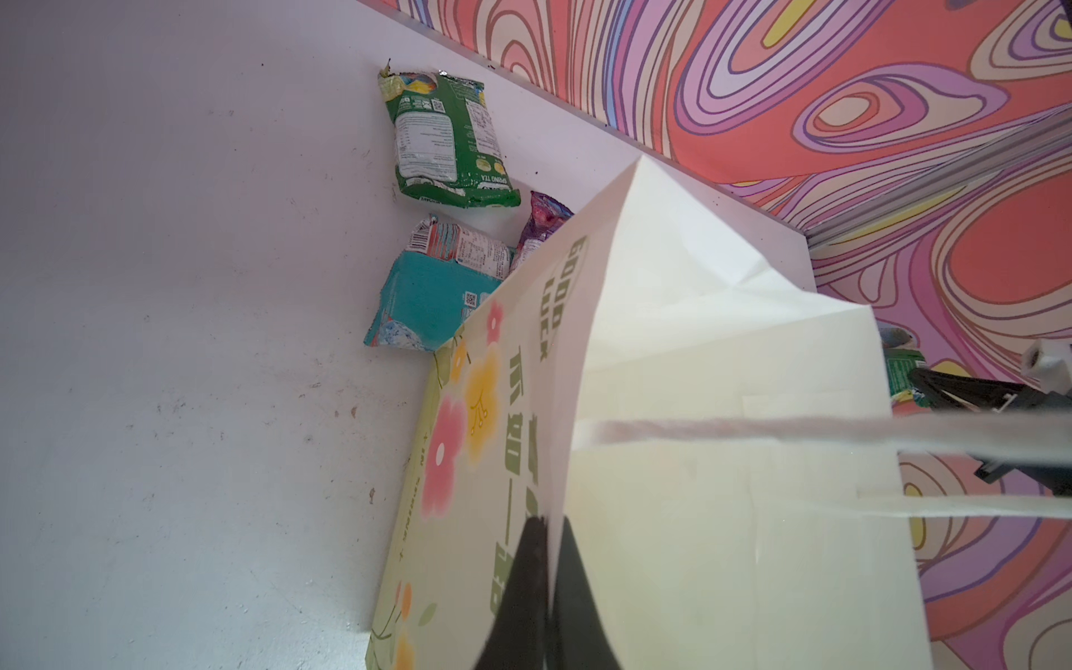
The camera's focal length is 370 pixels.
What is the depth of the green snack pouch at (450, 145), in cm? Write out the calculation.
True size ≈ 13.4 cm
Opposite edges: (437, 74), (462, 206)
Size in pixels = √((462 - 437)² + (206 - 74)²) = 134 px
Distance from the camera = focal length · true size / size in pixels = 370 · 13.4 / 134 = 37.0 cm
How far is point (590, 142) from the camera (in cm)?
53.2
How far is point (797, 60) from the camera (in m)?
0.501
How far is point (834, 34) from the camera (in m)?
0.471
